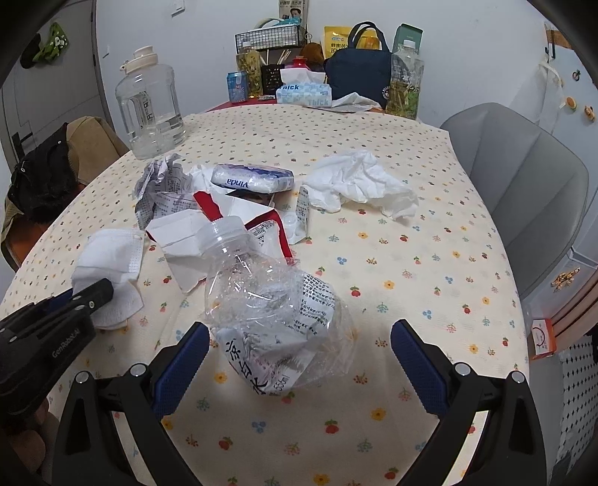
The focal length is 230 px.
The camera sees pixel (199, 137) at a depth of 37 centimeters.
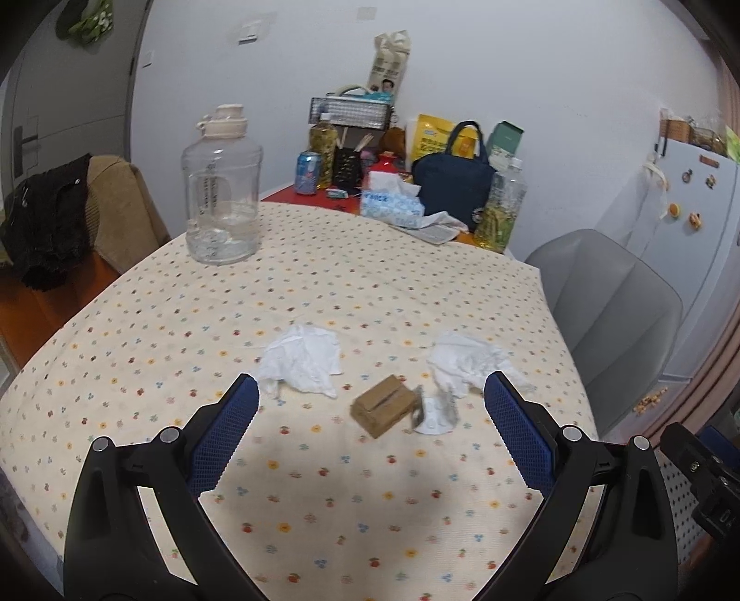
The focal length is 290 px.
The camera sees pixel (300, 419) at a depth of 21 centimeters.
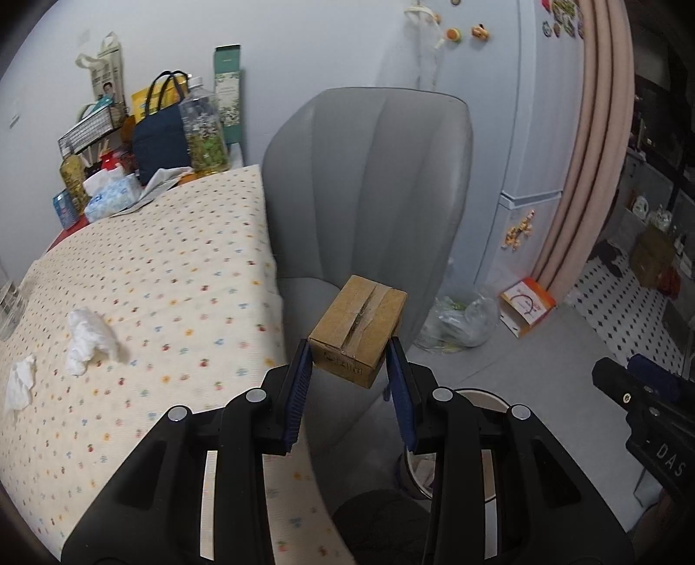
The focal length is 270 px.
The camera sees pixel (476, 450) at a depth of 5 centimeters.
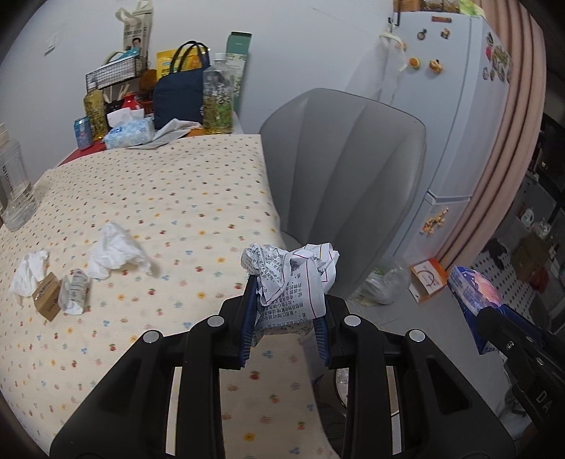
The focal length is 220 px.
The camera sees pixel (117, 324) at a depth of 14 centimeters.
